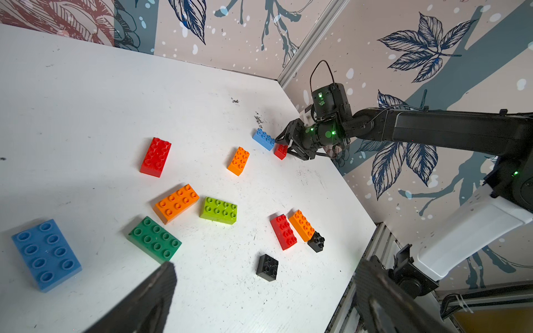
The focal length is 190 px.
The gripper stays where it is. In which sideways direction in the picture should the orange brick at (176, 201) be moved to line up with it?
right
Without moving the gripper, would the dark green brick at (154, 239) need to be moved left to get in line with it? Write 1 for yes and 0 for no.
0
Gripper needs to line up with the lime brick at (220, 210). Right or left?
left
